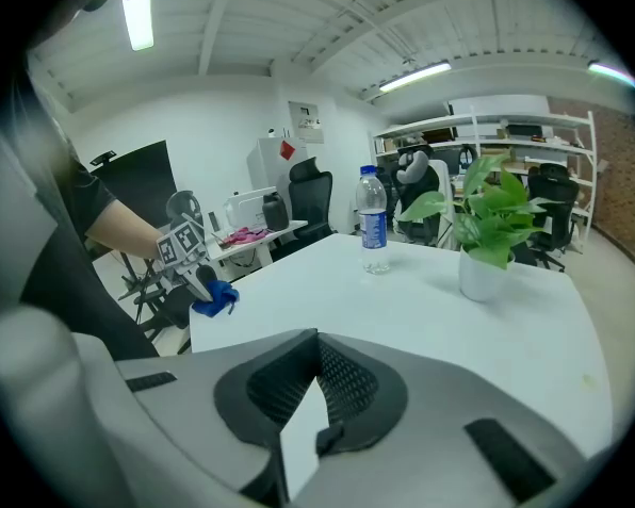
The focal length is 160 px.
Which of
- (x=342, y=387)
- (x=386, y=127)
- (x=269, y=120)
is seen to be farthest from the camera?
(x=386, y=127)

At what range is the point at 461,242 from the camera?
0.723 feet

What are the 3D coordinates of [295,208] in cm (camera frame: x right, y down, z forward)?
(-21.4, -44.7, 152.0)

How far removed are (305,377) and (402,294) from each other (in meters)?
0.261

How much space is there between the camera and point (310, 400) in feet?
0.487

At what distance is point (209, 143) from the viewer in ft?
4.423

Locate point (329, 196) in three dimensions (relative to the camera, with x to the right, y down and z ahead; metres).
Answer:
(0.096, -0.456, 1.219)

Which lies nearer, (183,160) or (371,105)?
(183,160)

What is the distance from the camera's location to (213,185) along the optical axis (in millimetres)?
1510

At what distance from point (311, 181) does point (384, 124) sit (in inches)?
133.50

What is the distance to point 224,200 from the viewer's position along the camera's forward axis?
161.9 cm

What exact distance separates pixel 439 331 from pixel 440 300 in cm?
7.1

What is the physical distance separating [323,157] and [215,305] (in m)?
2.342

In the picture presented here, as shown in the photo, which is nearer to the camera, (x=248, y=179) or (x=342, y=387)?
(x=342, y=387)

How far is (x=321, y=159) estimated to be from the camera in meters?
2.074

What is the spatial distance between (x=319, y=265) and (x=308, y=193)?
1064mm

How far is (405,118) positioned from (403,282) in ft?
15.350

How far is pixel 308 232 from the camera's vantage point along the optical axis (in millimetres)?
973

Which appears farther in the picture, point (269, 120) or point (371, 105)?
point (371, 105)

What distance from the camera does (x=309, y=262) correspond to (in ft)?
1.615

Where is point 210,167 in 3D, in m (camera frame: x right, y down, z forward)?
(-1.170, -0.934, 1.435)

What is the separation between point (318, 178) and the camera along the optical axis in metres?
1.247

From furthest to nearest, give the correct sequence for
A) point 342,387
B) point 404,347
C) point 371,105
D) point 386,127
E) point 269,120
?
point 386,127 > point 371,105 > point 269,120 > point 404,347 > point 342,387
